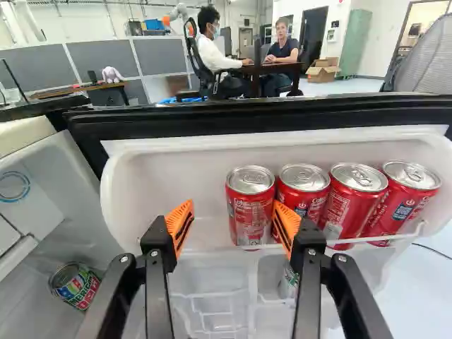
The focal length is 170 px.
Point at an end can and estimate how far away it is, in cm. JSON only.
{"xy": [251, 207], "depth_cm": 17.8}
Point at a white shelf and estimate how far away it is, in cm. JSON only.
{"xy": [156, 174], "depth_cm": 21.2}
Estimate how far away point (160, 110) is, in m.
0.174
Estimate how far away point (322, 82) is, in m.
5.485
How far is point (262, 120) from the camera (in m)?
0.178
